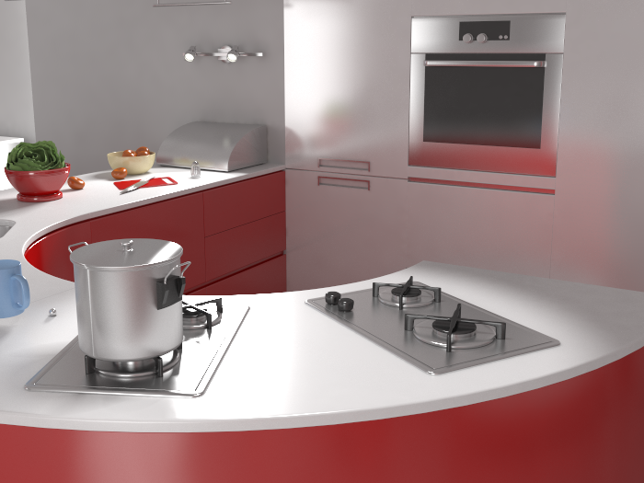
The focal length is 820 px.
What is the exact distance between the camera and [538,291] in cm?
184

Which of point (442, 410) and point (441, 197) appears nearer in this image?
point (442, 410)

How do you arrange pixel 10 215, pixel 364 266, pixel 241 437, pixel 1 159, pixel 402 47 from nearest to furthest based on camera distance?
1. pixel 241 437
2. pixel 10 215
3. pixel 402 47
4. pixel 364 266
5. pixel 1 159

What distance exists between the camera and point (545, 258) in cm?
317

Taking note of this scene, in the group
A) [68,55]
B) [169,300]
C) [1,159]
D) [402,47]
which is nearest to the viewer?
[169,300]

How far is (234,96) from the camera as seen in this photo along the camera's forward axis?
3735 millimetres

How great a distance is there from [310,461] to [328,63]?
2.45 meters

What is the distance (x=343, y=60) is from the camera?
342cm

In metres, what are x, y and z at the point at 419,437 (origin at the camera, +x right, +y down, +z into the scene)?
(0.15, 0.31, 1.30)

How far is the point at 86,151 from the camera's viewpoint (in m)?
4.29

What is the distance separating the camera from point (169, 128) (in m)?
3.97

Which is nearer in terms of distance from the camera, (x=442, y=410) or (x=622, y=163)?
(x=442, y=410)

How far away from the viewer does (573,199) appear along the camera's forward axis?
307cm

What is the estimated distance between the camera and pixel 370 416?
1.26m

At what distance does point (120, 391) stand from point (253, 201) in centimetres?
223

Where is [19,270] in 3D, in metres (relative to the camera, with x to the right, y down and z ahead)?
(-0.60, 0.06, 1.60)

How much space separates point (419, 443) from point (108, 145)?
3269mm

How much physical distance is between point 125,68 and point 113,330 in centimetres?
297

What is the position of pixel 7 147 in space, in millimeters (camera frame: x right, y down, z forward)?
(-1815, -542, 4632)

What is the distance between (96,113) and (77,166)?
33 centimetres

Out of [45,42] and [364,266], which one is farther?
[45,42]

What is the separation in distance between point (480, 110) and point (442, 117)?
0.53 feet

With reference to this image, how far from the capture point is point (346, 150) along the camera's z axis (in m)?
3.50
